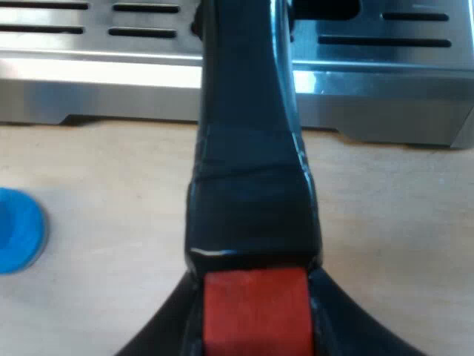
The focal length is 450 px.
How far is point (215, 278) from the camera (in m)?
0.084
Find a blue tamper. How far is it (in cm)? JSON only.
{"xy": [16, 230], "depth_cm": 25.0}
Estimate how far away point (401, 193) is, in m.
0.268
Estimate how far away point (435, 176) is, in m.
0.271
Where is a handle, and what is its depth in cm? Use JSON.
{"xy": [248, 148], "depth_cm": 9.3}
